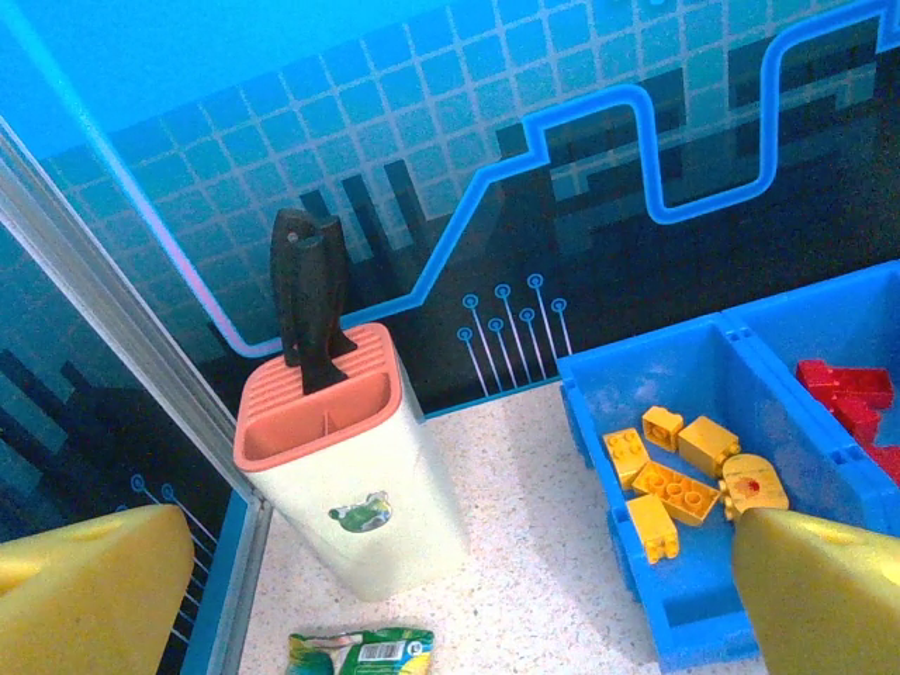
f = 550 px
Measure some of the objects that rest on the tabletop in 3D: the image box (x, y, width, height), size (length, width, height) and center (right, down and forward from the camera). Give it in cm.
white plastic container: [235, 323, 232, 277], [13.1, 11.5, 20.5], [-6.8, 12.1, 47.9] cm

